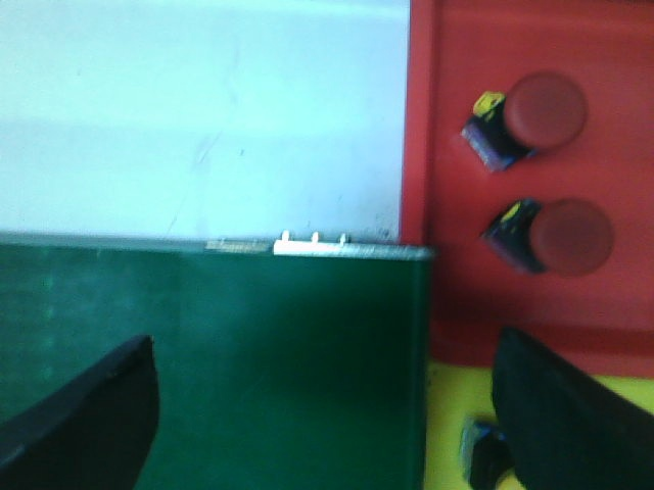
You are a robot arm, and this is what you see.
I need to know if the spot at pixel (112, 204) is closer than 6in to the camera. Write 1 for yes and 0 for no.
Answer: 0
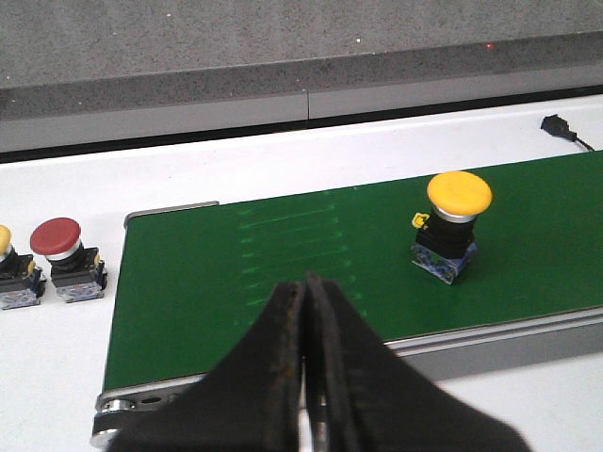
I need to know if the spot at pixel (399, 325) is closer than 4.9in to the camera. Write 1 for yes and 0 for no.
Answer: 0
